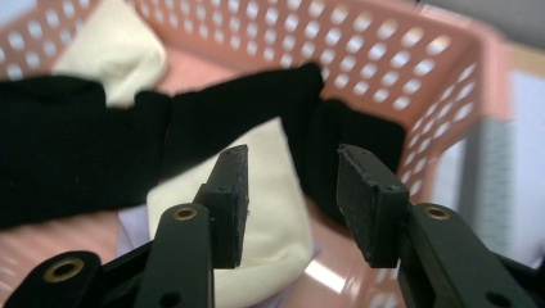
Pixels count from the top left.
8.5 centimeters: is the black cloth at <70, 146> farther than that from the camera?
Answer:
Yep.
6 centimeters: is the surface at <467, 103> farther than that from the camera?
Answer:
Yep.
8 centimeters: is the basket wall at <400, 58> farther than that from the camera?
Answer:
Yep.
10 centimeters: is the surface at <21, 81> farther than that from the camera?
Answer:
Yep.
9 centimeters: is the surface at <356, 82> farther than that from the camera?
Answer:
Yep.
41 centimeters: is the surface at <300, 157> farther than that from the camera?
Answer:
Nope.
